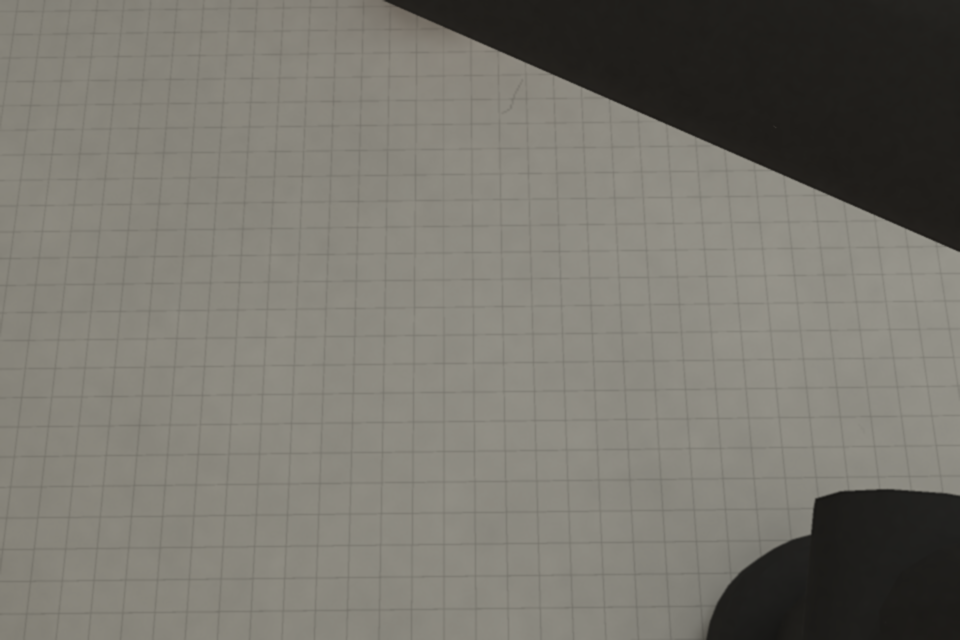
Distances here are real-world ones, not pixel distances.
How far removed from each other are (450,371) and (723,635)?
5.75 inches

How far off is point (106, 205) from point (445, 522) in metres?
0.198

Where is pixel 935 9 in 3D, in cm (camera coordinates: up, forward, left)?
(3.5, 13.0, -5.1)

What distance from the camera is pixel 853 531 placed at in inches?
12.71

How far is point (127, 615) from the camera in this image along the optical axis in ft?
1.440

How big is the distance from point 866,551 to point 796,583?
0.307ft

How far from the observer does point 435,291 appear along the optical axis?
0.481 meters

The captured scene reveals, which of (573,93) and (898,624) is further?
(573,93)

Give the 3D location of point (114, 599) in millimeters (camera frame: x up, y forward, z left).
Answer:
(-105, 441, 138)

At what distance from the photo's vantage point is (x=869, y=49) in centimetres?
13.5

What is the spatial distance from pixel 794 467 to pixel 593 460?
0.078 m

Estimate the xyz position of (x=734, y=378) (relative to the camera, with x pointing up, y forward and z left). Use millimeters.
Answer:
(-23, 468, -102)

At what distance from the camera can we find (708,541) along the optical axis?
446 mm

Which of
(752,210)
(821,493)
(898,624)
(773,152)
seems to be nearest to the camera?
(773,152)

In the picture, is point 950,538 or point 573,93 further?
point 573,93

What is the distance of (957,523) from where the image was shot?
1.016 feet

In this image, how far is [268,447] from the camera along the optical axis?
18.11 inches

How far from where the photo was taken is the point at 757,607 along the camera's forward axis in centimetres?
40.4

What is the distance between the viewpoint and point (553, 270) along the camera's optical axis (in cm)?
48.4

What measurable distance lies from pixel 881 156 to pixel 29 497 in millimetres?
394

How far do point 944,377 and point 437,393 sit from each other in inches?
7.98

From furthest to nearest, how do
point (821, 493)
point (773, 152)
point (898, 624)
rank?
point (821, 493)
point (898, 624)
point (773, 152)

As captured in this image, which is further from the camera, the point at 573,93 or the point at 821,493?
the point at 573,93
